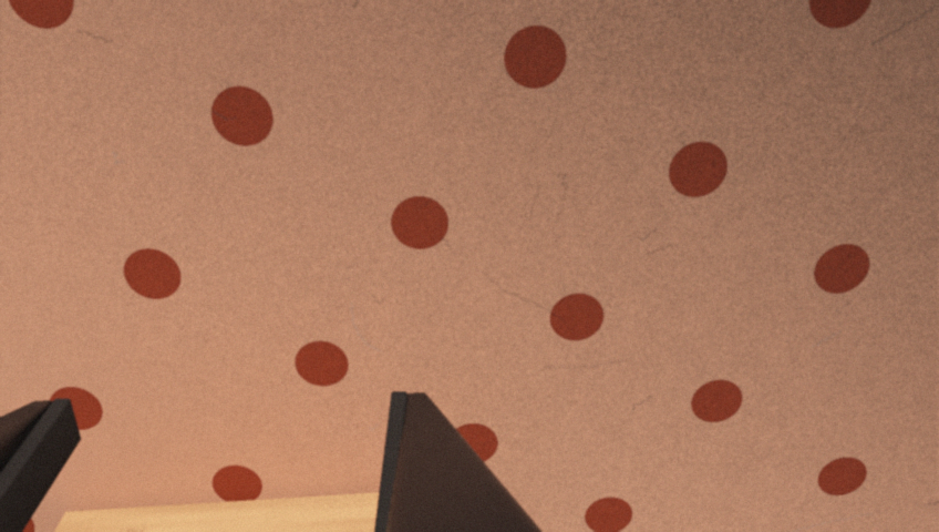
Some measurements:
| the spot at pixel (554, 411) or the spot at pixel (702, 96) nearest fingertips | the spot at pixel (554, 411) |
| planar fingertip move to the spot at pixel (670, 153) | right 5.9 cm; up 2.5 cm |
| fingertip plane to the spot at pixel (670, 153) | 2.8 cm |
